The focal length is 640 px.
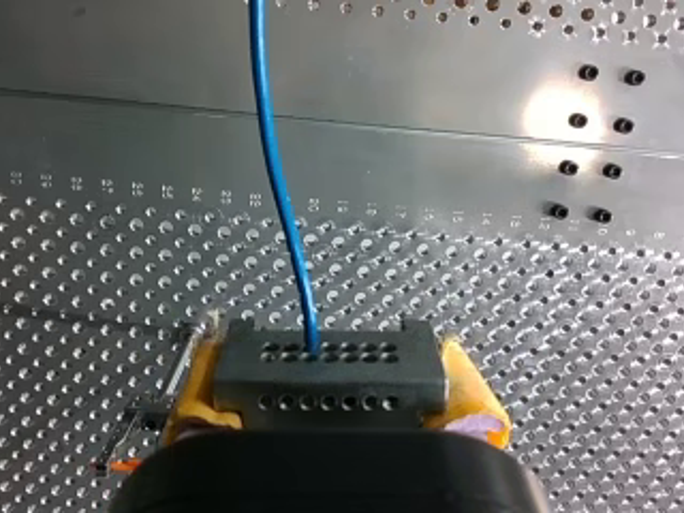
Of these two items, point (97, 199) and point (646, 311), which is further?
point (646, 311)

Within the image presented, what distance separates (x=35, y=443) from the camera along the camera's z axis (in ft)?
1.586

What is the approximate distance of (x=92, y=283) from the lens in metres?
0.449

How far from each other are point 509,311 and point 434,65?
0.180 m

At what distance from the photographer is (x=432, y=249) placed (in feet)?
1.483

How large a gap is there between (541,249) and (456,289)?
0.065m

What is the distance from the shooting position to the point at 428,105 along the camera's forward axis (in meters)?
0.425

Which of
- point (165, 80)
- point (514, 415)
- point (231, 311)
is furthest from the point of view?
point (514, 415)

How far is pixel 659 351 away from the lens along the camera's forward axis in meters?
0.483

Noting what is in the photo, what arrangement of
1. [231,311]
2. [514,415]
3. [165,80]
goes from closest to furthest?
1. [165,80]
2. [231,311]
3. [514,415]

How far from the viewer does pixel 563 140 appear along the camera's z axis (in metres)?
0.435

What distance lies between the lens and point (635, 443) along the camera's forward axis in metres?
0.504

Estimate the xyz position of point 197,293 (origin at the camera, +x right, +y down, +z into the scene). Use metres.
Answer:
(-0.103, 0.027, 0.454)

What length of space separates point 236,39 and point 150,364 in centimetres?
23.6

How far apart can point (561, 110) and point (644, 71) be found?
0.183 ft

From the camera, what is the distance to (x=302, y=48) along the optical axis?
0.411 meters

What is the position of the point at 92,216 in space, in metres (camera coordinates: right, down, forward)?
(-0.170, -0.027, 0.436)

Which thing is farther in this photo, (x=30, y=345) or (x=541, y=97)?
(x=30, y=345)

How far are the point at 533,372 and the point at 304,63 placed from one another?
276 mm

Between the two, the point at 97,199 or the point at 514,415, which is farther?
the point at 514,415

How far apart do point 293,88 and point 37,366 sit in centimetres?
27.4

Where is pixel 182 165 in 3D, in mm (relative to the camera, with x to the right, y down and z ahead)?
(-106, -61, 429)

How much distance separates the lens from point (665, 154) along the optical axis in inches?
17.35
